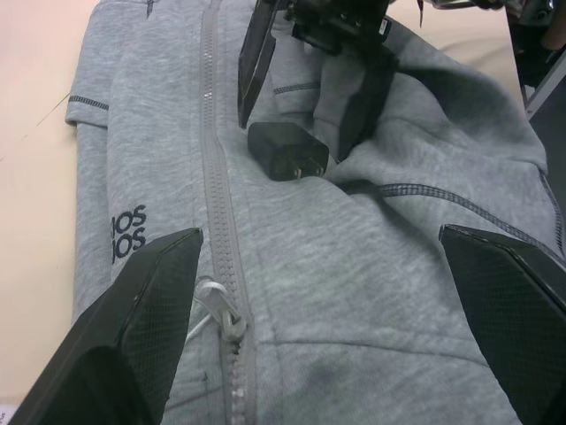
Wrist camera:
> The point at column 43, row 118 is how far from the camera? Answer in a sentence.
Its depth is about 291 millimeters.
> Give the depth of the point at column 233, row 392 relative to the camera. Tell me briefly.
Around 116 millimeters.
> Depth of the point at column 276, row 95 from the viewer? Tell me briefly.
Approximately 245 millimeters.
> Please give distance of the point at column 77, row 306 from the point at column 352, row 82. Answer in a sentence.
It comes to 194 millimeters.
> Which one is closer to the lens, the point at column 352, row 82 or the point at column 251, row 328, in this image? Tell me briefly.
Going with the point at column 251, row 328.
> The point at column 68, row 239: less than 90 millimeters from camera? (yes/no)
No.
